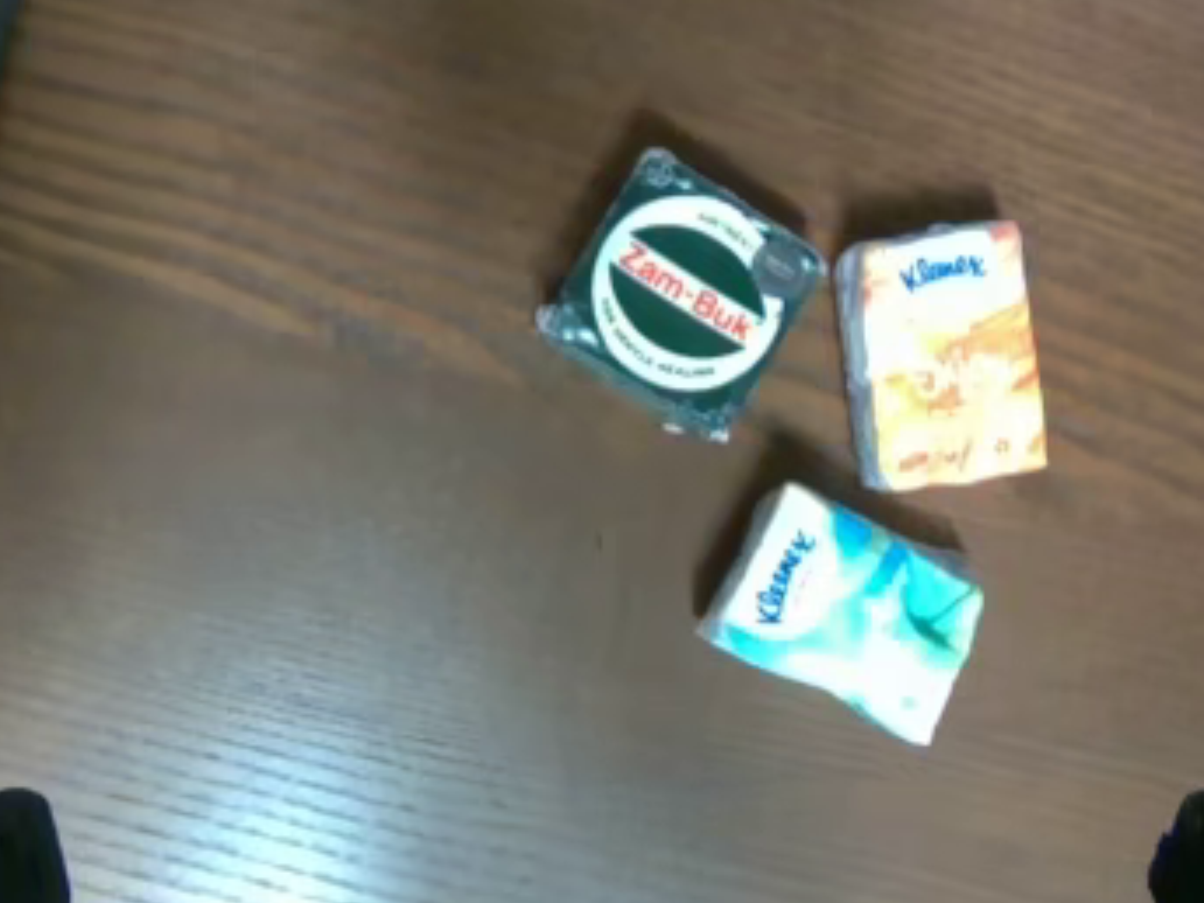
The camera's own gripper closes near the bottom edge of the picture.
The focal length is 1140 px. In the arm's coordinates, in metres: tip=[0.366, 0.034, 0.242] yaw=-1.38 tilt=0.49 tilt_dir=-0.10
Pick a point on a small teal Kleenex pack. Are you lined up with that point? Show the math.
Small teal Kleenex pack: at (845, 610)
Spot straight below the gripper: (468, 586)
Offset right in the picture: about 0.105 m
Offset up in the picture: about -0.004 m
Picture right, in the arm's axes = (cos(yaw), sin(yaw)) = (cos(-1.38), sin(-1.38)) = (0.190, -0.982)
Picture up, in the arm's axes = (-sin(yaw), cos(yaw)) = (0.982, 0.190)
Move = offset right * picture right + offset up * picture up = 0.105 * (0.190, -0.982) + (-0.004) * (0.982, 0.190) = (0.016, -0.104) m
New position = tip + move = (0.366, 0.034) + (0.016, -0.104) = (0.382, -0.070) m
Distance to move = sqrt(0.016^2 + (-0.104)^2) = 0.105 m
Lined up (within 0.02 m)? 0.105 >= 0.02, so no
